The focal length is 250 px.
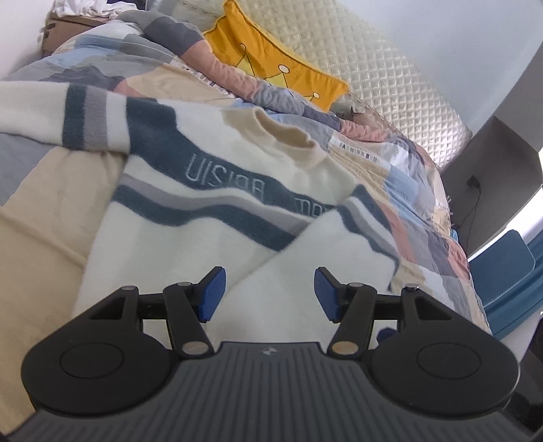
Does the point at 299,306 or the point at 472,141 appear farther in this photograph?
the point at 472,141

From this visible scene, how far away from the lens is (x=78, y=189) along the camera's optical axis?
229mm

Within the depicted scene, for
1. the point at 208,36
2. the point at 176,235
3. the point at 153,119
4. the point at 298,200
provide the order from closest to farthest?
the point at 176,235 < the point at 153,119 < the point at 298,200 < the point at 208,36

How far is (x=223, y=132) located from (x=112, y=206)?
27.0 centimetres

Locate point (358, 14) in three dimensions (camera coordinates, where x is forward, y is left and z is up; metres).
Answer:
(0.895, -0.426, 0.969)

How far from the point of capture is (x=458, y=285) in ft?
2.211

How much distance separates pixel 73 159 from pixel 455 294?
0.966m

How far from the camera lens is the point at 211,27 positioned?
2.526 ft

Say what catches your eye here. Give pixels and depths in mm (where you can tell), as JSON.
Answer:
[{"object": "cream sweater", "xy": [210, 218], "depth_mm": 274}, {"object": "bed", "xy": [41, 211]}]

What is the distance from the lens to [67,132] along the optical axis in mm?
239

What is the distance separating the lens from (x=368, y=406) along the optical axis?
3.9cm

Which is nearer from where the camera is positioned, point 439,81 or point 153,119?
point 153,119

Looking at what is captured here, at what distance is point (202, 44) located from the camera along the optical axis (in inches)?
21.60

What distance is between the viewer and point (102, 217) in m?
0.230

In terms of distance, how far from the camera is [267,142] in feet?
1.669

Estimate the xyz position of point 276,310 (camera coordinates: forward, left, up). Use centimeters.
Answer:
(24.5, -0.5, -9.8)

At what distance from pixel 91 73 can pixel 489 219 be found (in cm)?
209.1

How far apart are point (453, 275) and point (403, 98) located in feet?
2.902
